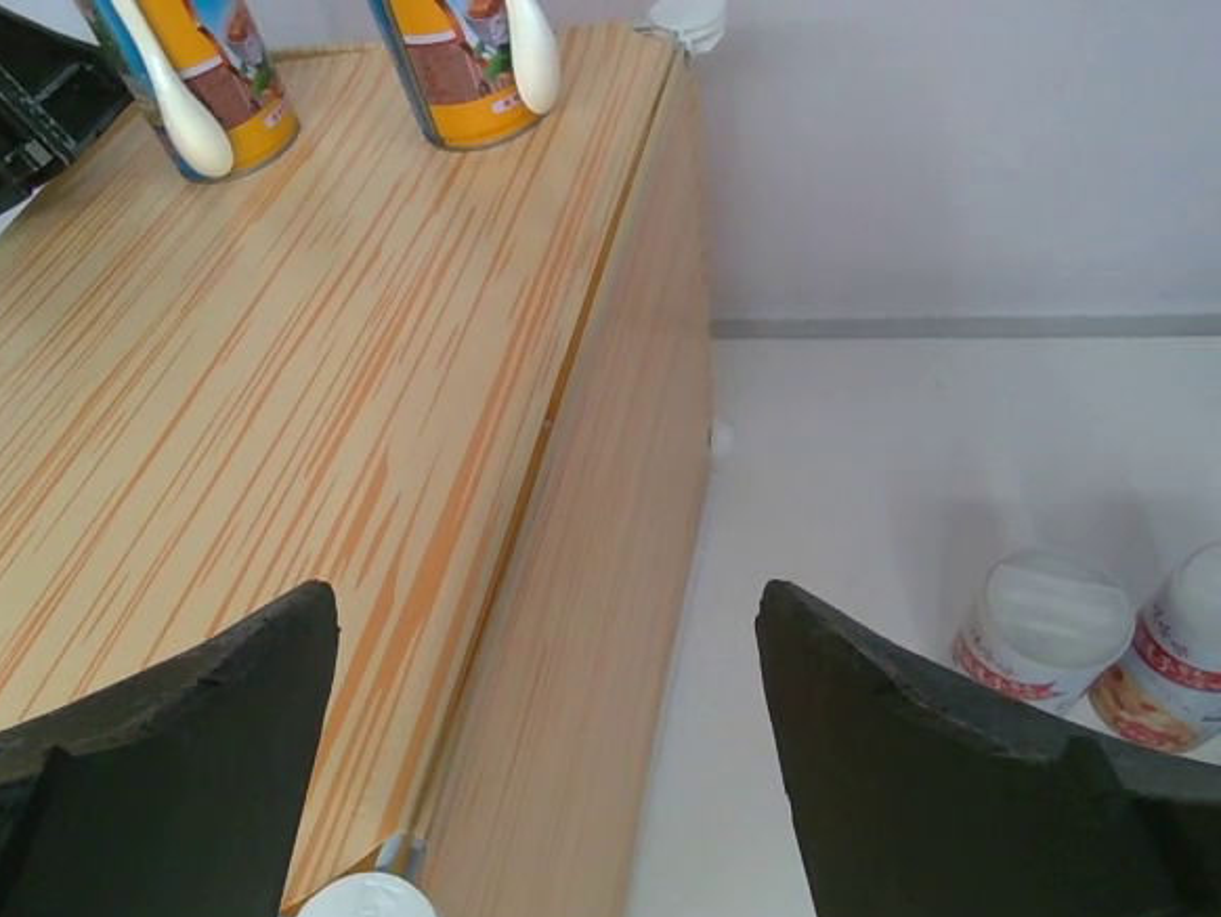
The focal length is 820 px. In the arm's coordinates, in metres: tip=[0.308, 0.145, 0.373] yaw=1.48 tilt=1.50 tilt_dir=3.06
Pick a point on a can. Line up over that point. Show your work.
Can: at (450, 47)
Where the gripper would land: (675, 908)
Gap right in the image ≈ -0.043 m
Gap up in the image ≈ 0.261 m
Image right, in the arm's axes = (cos(yaw), sin(yaw)) = (cos(1.48), sin(1.48)) = (0.091, 0.996)
Image up, in the arm's axes = (-sin(yaw), cos(yaw)) = (-0.996, 0.091)
Move = gap right × image right + gap up × image up = -0.043 × (0.091, 0.996) + 0.261 × (-0.996, 0.091) = (-0.264, -0.019) m
Target = tip + move = (0.308, 0.145) + (-0.264, -0.019) = (0.044, 0.126) m
Length of the move = √((-0.264)² + (-0.019)²) = 0.265 m
Lined up already (within 0.02 m)? 0.265 ≥ 0.02, so no
